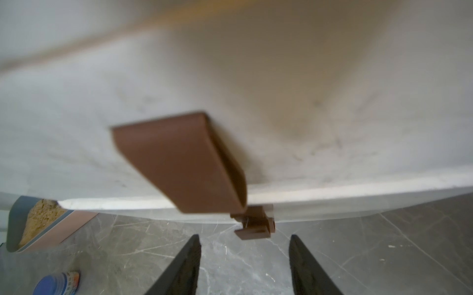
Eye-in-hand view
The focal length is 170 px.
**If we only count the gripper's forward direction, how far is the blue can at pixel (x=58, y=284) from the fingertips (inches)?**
2.2 inches.

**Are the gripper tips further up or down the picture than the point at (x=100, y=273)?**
Up.

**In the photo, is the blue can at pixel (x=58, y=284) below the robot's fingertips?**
Yes.

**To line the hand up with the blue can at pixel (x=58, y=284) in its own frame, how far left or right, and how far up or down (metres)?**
0.242 metres left, then 0.160 metres down.

